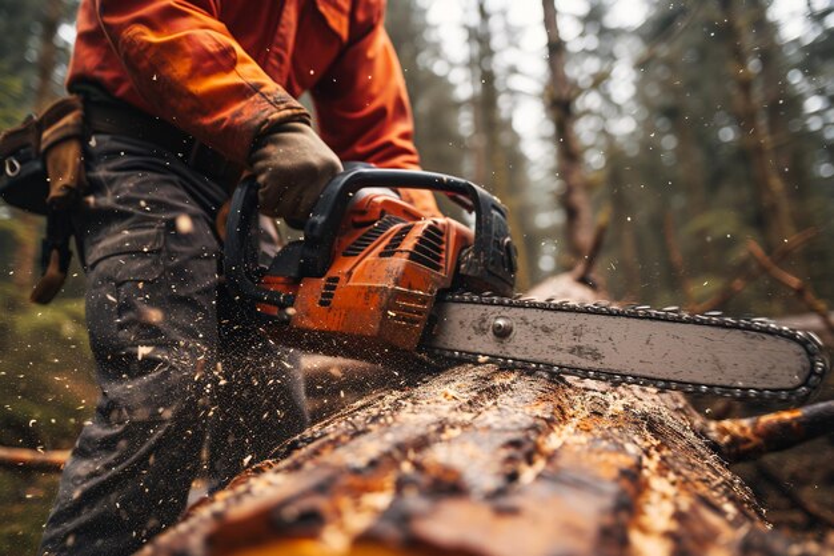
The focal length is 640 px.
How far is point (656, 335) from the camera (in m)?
0.697
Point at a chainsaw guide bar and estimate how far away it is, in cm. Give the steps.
Location: (629, 346)
Endpoints: (433, 326), (825, 370)
Size in pixels = sqrt((825 - 433)**2 + (370 - 326)**2) = 394 px
Physical size ~ 43.5 cm
Distance = focal length * physical size / size in pixels = 640 * 43.5 / 394 = 70.7 cm
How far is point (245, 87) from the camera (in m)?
0.766
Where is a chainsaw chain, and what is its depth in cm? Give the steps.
Location: (660, 316)
Endpoints: (424, 348), (828, 368)
Size in pixels = sqrt((828 - 424)**2 + (368 - 348)**2) = 404 px
Physical size ~ 41.6 cm
Distance = focal length * physical size / size in pixels = 640 * 41.6 / 404 = 65.9 cm
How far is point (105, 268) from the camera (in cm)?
77.0
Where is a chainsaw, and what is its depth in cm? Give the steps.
Location: (474, 306)
Endpoints: (229, 236), (821, 380)
Size in pixels = sqrt((821 - 229)**2 + (380 - 236)**2) = 609 px
Physical size ~ 72.2 cm
Distance = focal length * physical size / size in pixels = 640 * 72.2 / 609 = 75.9 cm
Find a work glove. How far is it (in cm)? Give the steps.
Location: (292, 171)
Endpoints: (288, 223), (296, 122)
Size in pixels = sqrt((296 - 288)**2 + (223 - 122)**2) = 101 px
Physical size ~ 12.2 cm
Distance = focal length * physical size / size in pixels = 640 * 12.2 / 101 = 77.3 cm
